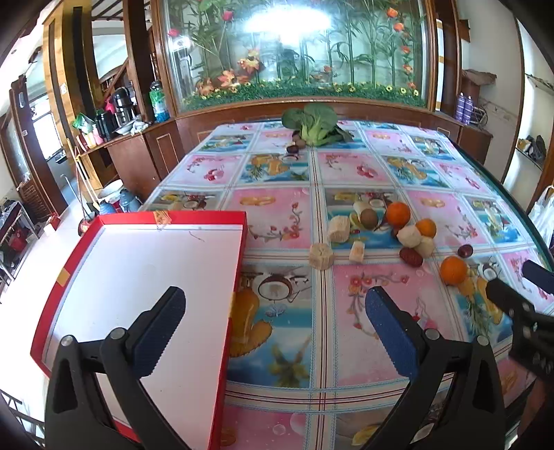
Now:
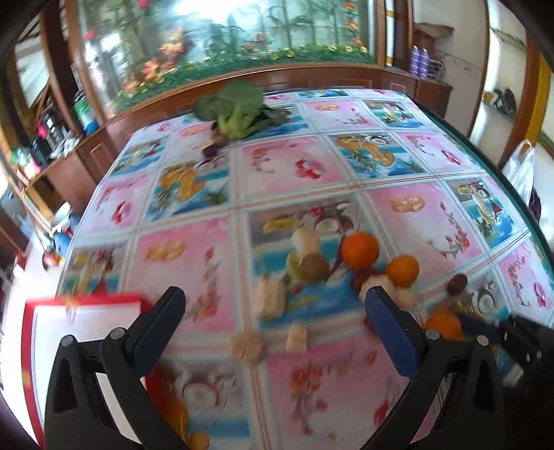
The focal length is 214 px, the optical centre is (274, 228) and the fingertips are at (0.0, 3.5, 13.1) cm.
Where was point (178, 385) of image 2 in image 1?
[256, 282]
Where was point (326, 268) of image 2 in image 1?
[376, 219]
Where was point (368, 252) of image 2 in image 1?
[404, 214]
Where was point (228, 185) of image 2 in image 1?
[307, 171]
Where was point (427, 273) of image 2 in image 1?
[443, 242]
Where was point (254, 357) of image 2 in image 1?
[327, 259]
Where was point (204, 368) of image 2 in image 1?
[282, 270]
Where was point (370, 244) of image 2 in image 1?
[405, 211]
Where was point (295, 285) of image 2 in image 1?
[354, 229]
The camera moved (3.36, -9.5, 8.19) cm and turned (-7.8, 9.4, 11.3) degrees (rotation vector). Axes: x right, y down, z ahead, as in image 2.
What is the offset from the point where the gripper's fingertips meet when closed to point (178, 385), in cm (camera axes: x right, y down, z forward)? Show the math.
In image 1: (256, 282)
Lens distortion: too large to triangulate
Estimated depth ≈ 12.3 cm
Right of the camera ≈ -7.7 cm
Down from the camera ≈ 12.6 cm
From the fingertips = (right, down, depth) − fingertips = (-7.7, 12.6, 12.3) − (0.0, 3.5, 13.1) = (-7.7, 9.1, -0.8) cm
Would the fingertips close on that exact spot? no
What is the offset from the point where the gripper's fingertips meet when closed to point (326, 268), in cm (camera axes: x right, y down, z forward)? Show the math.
In image 1: (376, 219)
Lens distortion: small
Without the rotation = (376, 219) rotated by (7.8, -9.4, -11.3) degrees = (331, 175)
Shift in y = 175 − 268 = -93 px
Pixels from centre = 175 − 228 = -53 px
Depth = (focal length × move down − pixels from centre × move ahead) ÷ shift = (214 × (-9.5) − (-53) × 8.19) ÷ (-93) = (-2033 − (-434.07)) ÷ (-93) = -1598.93 ÷ (-93) = 17.2 cm
Right of the camera = (x − centre x) × depth ÷ focal length = (326 − 274) × 17.2 ÷ 214 = 4.2 cm
Down from the camera = (y − centre y) × depth ÷ focal length = (268 − 228) × 17.2 ÷ 214 = 3.2 cm
From the fingertips = (right, down, depth) − fingertips = (4.2, 3.2, 17.2) − (0.0, 3.5, 13.1) = (4.2, -0.3, 4.1) cm
Would the fingertips close on that exact spot? no
